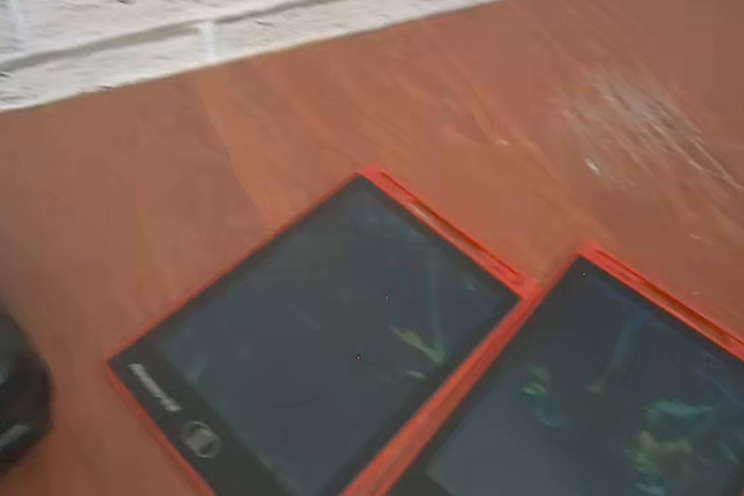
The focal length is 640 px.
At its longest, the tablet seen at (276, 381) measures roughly 0.213m.
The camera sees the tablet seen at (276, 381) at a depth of 0.347m.
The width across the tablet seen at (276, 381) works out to 0.135m.
